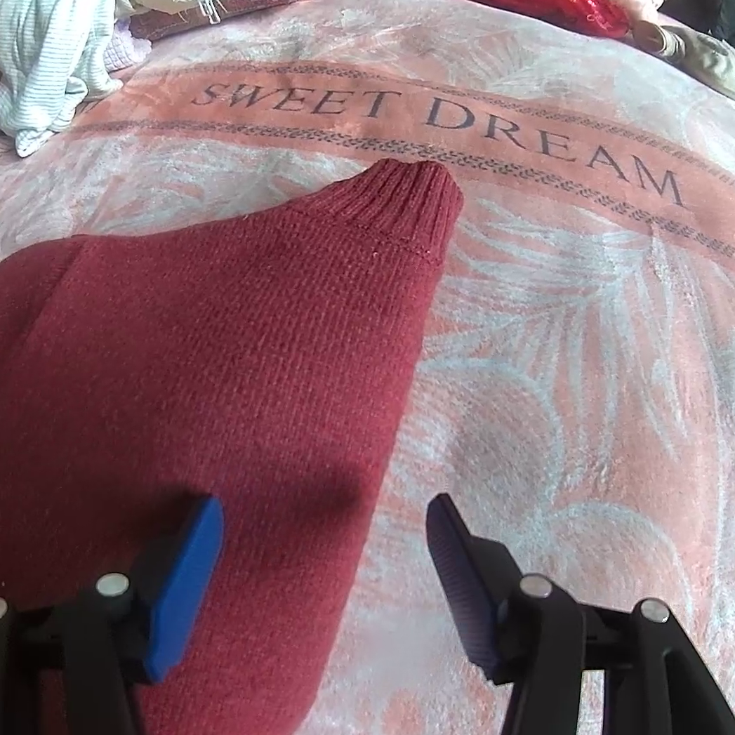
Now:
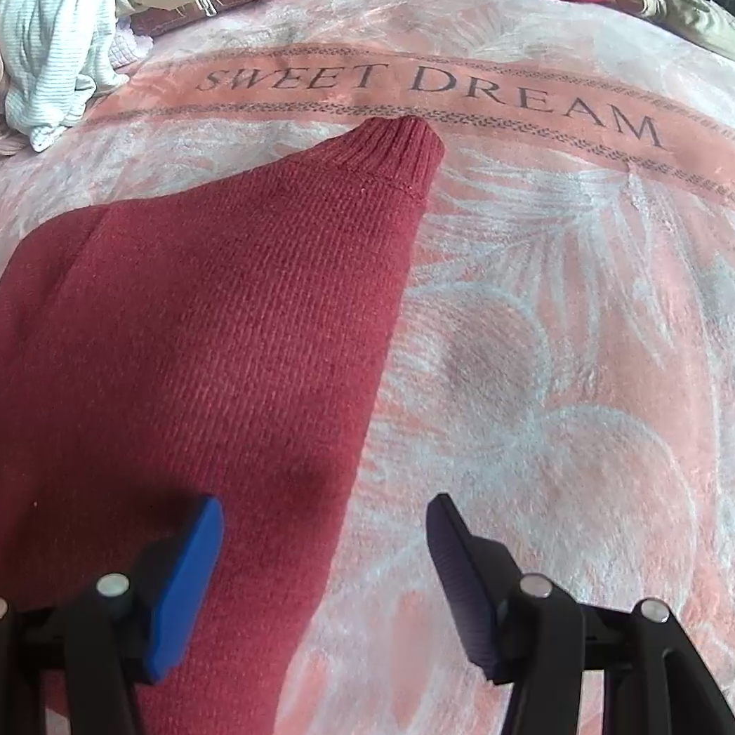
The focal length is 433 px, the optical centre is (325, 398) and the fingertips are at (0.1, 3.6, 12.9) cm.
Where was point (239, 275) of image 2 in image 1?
[229, 359]
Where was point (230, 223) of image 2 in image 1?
[220, 284]
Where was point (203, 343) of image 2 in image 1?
[188, 433]
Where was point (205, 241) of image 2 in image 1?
[190, 305]
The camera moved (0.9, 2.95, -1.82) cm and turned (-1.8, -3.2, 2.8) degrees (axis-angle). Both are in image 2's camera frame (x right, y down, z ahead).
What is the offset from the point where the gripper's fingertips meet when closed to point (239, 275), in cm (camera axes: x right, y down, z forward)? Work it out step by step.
Match in image 1: (229, 359)
Lens distortion: small
Without the rotation = (229, 359) rotated by (1.8, 3.2, -2.8) degrees = (252, 350)
Parallax in y = 350 - 275 = 75 px
Pixels from centre = 350 - 398 = -48 px
Depth = (focal length · move down - pixels from centre · move ahead) / parallax = (433 · 2.95 - (-48) · (-1.82)) / 75 = (1277.35 - 87.36) / 75 = 1189.99 / 75 = 15.9 cm
Right of the camera ≈ -3.3 cm
Down from the camera ≈ -4.7 cm
From the fingertips = (right, down, depth) - fingertips = (-3.3, -4.7, 15.9) - (0.1, 3.6, 12.9) = (-3.4, -8.3, 3.0) cm
Between the fingers? no
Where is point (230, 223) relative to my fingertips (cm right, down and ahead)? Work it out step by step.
Match in image 1: (220, 284)
Lens distortion: too large to triangulate
Depth ≈ 18.1 cm
Right of the camera ≈ -4.3 cm
Down from the camera ≈ -7.9 cm
From the fingertips = (right, down, depth) - fingertips = (-4.3, -7.9, 18.1) - (0.1, 3.6, 12.9) = (-4.4, -11.5, 5.2) cm
Between the fingers? no
